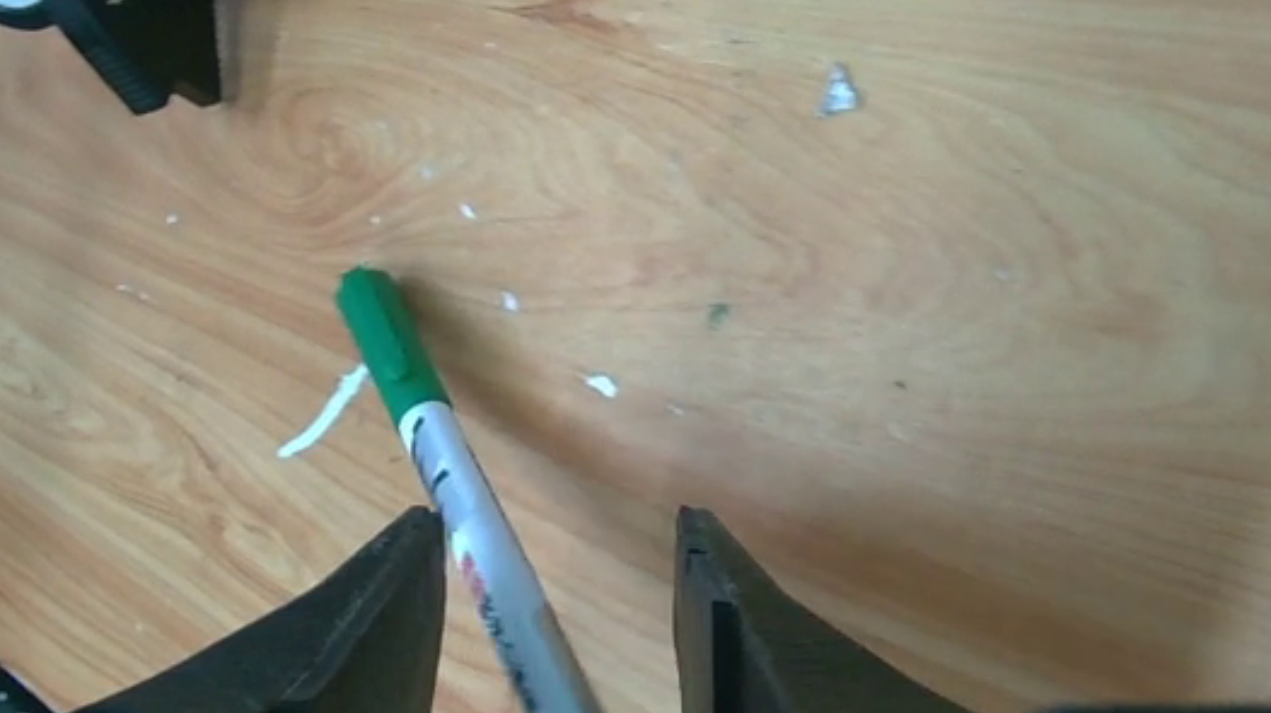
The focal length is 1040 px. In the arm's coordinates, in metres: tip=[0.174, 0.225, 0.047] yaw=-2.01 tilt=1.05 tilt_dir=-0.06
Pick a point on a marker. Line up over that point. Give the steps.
Marker: pixel (515, 636)
Spot straight below the gripper: (674, 527)
Gap right in the picture ≈ -0.012 m
Gap up in the picture ≈ -0.017 m
Picture right, in the arm's axes = (cos(yaw), sin(yaw)) = (cos(-2.01), sin(-2.01)) = (-0.425, -0.905)
Picture up, in the arm's axes = (-sin(yaw), cos(yaw)) = (0.905, -0.425)
Move = gap right × picture right + gap up × picture up = -0.012 × (-0.425, -0.905) + (-0.017) × (0.905, -0.425) = (-0.010, 0.018) m
Goal = tip + move = (0.174, 0.225) + (-0.010, 0.018) = (0.164, 0.243) m
Length of the move = √((-0.010)² + 0.018²) = 0.021 m
Lined up to begin with (within 0.02 m)? 0.021 ≥ 0.02, so no
